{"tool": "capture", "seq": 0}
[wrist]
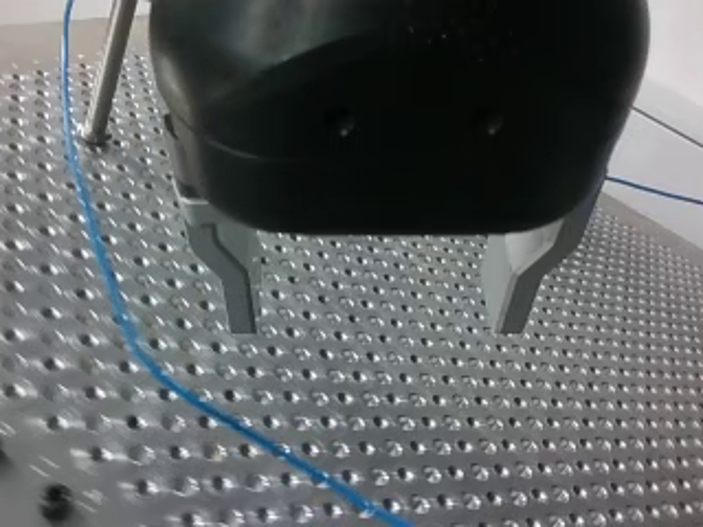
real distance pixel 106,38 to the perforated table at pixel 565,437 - 0.33m
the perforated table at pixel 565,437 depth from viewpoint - 0.36m
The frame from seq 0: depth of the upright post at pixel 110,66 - 0.37m
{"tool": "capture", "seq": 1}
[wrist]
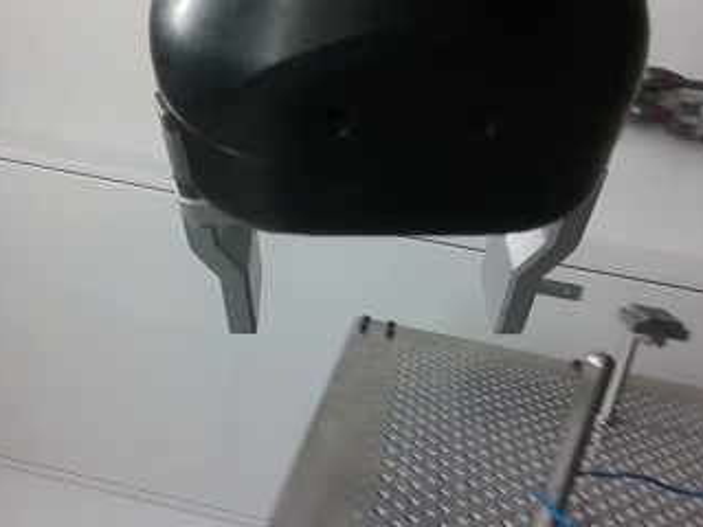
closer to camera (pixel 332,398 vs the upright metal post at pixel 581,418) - the upright metal post at pixel 581,418
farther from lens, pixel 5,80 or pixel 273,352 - pixel 5,80
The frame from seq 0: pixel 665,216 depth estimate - 1.16m
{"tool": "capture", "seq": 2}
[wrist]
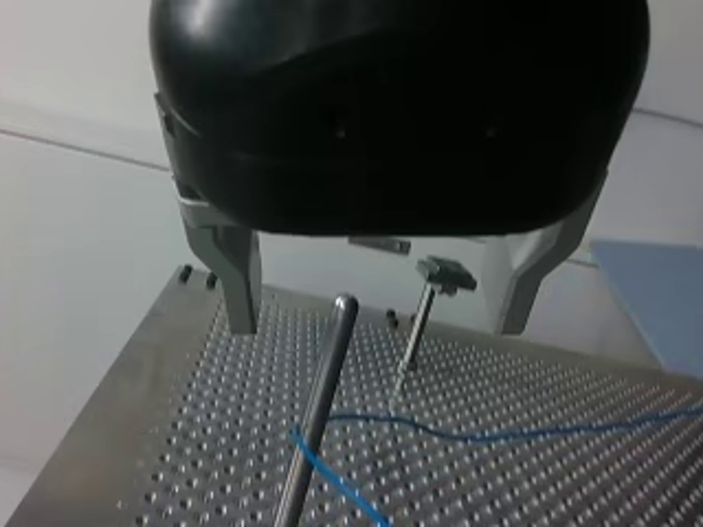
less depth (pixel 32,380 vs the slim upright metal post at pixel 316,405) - the slim upright metal post at pixel 316,405
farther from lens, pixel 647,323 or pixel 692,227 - pixel 692,227
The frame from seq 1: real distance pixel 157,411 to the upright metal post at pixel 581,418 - 1.20m
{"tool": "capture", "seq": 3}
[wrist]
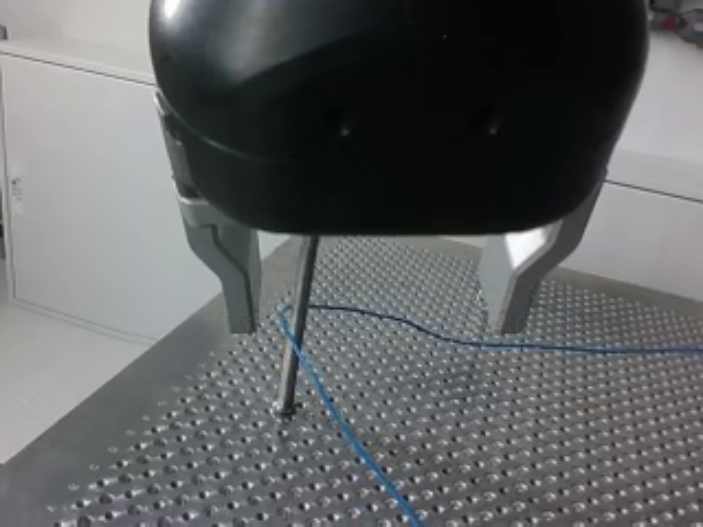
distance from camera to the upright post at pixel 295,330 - 0.48m
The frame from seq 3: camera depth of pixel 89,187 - 1.61m
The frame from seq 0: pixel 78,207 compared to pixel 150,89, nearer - pixel 78,207
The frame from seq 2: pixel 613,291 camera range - 1.16m
